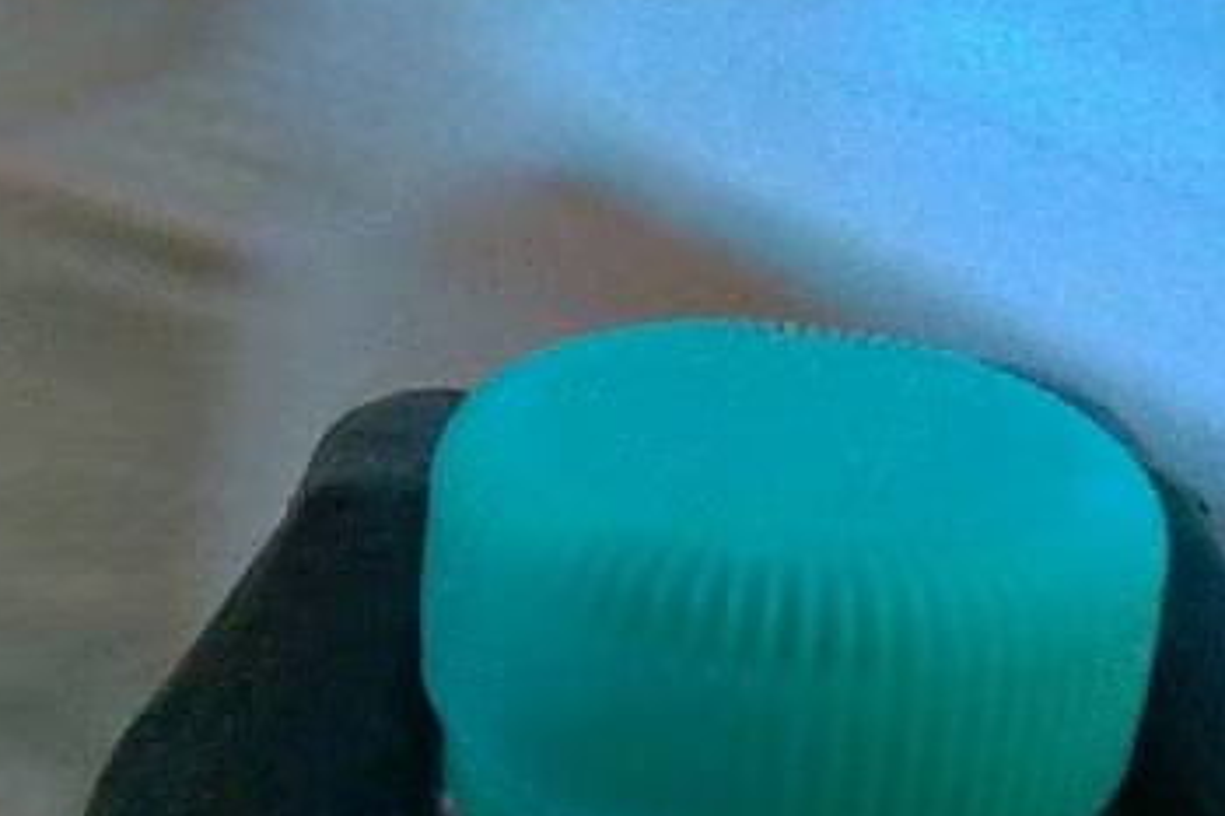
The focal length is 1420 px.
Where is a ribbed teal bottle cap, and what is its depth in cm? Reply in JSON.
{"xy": [792, 611], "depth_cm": 5.7}
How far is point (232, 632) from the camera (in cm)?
6.6
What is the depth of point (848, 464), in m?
0.065
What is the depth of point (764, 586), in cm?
5.7
